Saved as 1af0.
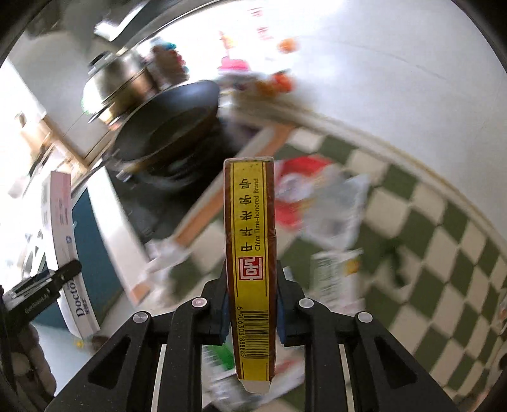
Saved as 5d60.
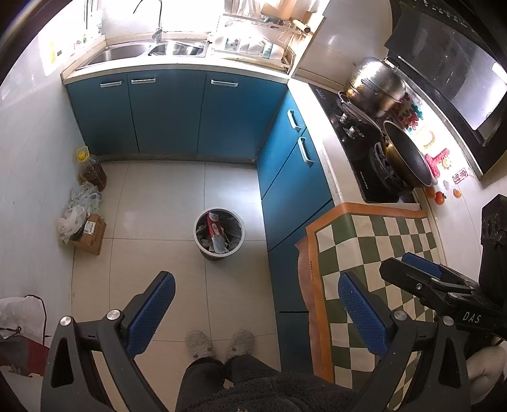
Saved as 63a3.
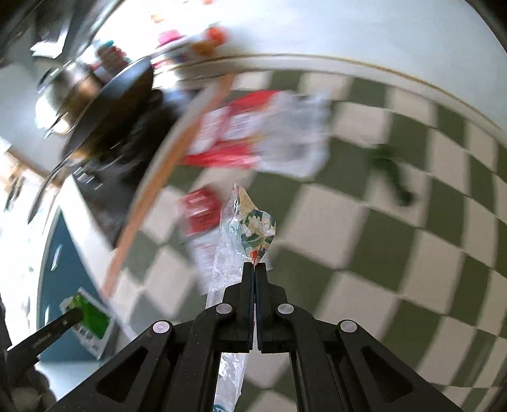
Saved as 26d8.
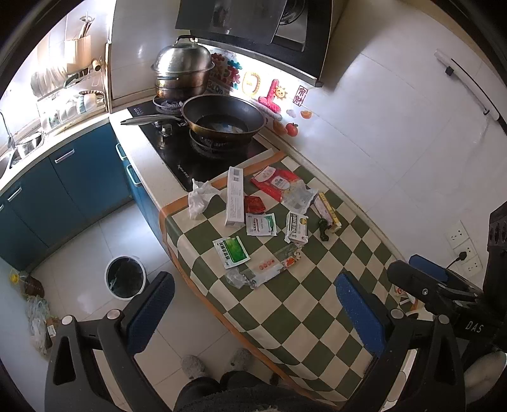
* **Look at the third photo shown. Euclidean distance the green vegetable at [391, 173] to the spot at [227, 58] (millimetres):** 393
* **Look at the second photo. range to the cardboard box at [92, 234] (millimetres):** 765
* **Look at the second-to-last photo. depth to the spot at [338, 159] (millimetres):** 246
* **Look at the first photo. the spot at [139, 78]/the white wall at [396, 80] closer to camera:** white wall at [396, 80]
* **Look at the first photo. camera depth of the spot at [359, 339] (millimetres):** 55
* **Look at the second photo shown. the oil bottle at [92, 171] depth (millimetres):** 872
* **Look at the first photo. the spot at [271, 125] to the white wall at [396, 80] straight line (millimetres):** 285
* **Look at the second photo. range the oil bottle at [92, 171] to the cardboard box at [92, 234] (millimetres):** 392
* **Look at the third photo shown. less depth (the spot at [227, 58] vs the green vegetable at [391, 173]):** green vegetable at [391, 173]
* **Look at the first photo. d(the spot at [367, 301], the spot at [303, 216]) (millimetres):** 162
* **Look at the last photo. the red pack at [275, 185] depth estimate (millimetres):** 665
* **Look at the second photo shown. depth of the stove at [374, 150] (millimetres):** 650
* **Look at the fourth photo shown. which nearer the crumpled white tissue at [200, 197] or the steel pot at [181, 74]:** crumpled white tissue
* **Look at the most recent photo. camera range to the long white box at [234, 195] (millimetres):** 561
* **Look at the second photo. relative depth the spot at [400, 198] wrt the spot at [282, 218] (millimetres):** -280
